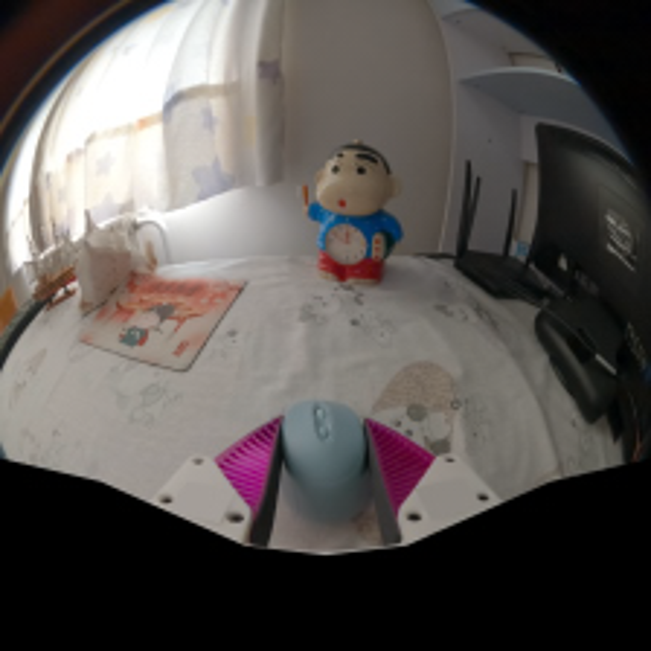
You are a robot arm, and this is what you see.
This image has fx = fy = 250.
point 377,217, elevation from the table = 4.2 inches
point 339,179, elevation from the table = 6.3 inches
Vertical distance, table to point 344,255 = 1.7 inches
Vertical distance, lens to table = 7.5 inches
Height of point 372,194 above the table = 5.6 inches
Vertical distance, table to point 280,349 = 0.0 inches
